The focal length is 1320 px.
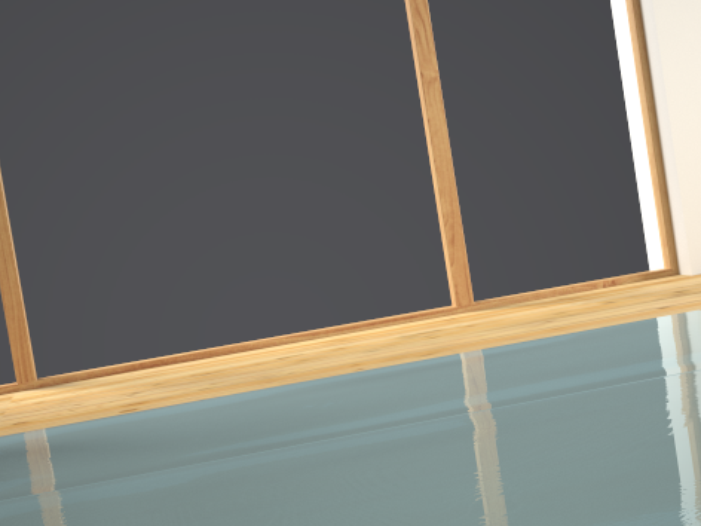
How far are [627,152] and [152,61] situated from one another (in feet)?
6.88

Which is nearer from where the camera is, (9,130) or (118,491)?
(118,491)

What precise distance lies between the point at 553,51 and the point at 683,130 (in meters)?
0.65

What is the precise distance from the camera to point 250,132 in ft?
18.1

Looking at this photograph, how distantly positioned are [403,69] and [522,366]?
2.10 meters

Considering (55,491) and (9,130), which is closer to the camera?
(55,491)

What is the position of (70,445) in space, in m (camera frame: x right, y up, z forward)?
(-0.80, -0.52, 3.72)

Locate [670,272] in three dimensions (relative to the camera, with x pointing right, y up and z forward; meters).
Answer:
(1.40, -0.04, 5.87)

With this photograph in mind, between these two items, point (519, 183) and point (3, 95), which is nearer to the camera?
point (3, 95)

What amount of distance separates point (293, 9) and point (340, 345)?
1.45 m

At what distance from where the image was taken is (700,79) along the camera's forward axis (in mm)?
5735

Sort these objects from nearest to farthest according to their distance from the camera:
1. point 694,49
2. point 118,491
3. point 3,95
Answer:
1. point 118,491
2. point 3,95
3. point 694,49

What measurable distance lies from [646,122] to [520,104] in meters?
0.58

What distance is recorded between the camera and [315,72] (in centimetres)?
557

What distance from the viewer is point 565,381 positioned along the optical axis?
3.52m

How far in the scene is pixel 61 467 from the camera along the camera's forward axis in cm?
338

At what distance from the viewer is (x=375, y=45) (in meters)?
5.61

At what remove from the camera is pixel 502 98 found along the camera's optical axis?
5.73 meters

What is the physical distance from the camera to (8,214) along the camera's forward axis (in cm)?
533

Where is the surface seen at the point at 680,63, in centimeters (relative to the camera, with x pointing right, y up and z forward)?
(140, 85, 572)

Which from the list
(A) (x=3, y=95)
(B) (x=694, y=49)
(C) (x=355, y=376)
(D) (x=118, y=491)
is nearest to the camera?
(D) (x=118, y=491)

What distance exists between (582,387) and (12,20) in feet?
10.0

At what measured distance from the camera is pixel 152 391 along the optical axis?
465 centimetres
